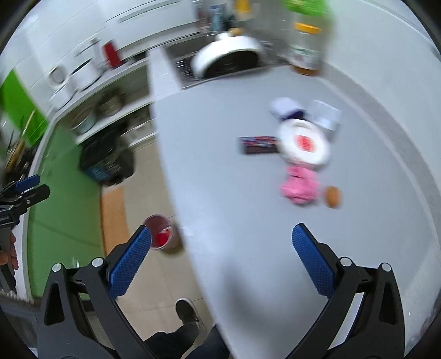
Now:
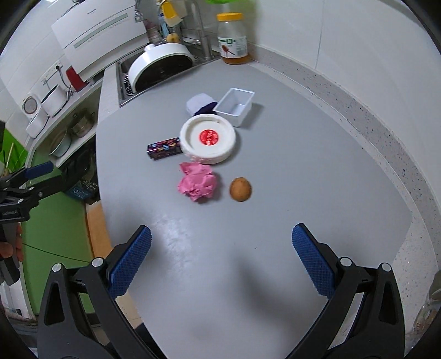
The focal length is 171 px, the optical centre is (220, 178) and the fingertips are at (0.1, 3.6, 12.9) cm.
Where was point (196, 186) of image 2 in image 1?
[308, 189]
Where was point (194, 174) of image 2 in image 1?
[304, 177]
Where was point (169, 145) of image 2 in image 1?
[264, 142]
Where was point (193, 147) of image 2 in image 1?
[294, 150]
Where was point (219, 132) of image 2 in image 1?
[313, 140]
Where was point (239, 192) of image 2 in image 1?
[335, 200]
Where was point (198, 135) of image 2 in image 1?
[296, 139]
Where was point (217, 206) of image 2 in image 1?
[316, 210]
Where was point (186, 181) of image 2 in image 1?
[295, 183]
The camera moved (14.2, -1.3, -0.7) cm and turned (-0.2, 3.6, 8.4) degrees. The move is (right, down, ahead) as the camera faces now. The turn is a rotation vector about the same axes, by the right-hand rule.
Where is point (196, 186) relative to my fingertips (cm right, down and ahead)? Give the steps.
Same point in image 1: (308, 189)
Lens distortion: too large to triangulate
Depth by eye: about 22.8 cm
Right of the camera = (x - centre x) * depth / focal length = (196 - 220) * 22.8 / 171 = -3.2 cm
Down from the camera = (y - centre y) * depth / focal length = (186 - 178) * 22.8 / 171 = 1.1 cm
From the fingertips = (right, down, depth) - fingertips = (-3.2, 1.1, 22.8) - (0.1, 3.6, 12.9) = (-3.3, -2.5, 9.9) cm
Is that point where the fingertips would close? no
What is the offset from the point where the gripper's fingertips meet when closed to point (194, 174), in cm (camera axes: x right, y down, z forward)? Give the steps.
Same point in image 1: (304, 177)
Lens distortion: too large to triangulate
Depth by eye: about 23.3 cm
Right of the camera = (x - centre x) * depth / focal length = (194 - 220) * 23.3 / 171 = -3.5 cm
Down from the camera = (y - centre y) * depth / focal length = (174 - 178) * 23.3 / 171 = -0.5 cm
From the fingertips = (right, down, depth) - fingertips = (-3.5, -0.5, 23.3) - (0.1, 3.6, 12.9) = (-3.6, -4.1, 10.4) cm
Is that point where the fingertips would close? no
